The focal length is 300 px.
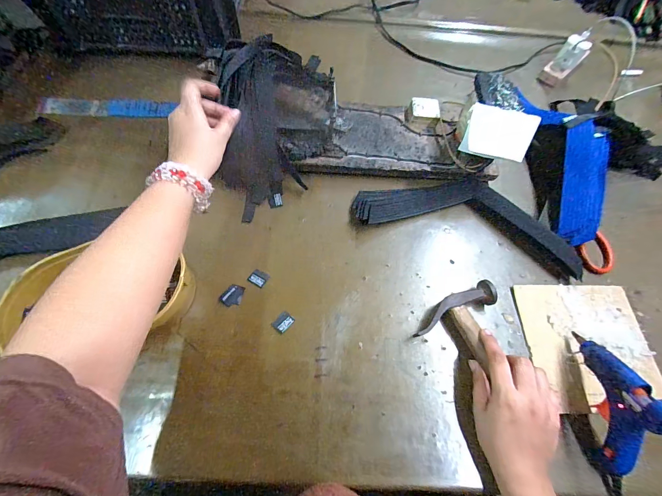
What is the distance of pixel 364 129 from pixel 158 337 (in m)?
0.42

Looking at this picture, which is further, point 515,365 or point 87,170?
point 87,170

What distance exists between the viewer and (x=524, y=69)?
2.053ft

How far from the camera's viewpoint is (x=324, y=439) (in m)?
0.33

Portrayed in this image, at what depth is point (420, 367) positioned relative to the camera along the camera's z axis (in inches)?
14.81

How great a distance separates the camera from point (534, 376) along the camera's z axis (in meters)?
0.33

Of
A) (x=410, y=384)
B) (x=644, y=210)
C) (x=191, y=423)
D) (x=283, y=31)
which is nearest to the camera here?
(x=191, y=423)

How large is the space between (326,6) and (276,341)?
2.465ft

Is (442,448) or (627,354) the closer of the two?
(442,448)

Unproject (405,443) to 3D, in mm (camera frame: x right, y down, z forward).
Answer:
(83, 220, 339)

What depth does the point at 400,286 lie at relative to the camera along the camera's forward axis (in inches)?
16.48

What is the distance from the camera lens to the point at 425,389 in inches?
14.40

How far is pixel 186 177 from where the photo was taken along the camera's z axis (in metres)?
0.31

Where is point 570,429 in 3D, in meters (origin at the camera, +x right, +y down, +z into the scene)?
(0.278, 0.211, 0.351)

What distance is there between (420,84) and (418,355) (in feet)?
1.73

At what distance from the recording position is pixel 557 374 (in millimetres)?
374

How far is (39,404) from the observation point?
17.1 centimetres

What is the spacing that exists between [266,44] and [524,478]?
24.01 inches

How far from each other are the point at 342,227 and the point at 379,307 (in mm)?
127

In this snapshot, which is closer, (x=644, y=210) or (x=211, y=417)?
(x=211, y=417)

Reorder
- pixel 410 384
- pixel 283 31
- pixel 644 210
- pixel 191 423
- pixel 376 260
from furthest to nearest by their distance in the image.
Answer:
pixel 283 31
pixel 644 210
pixel 376 260
pixel 410 384
pixel 191 423

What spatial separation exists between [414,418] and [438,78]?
619mm

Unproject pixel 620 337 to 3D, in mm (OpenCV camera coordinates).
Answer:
(377, 117, 394)
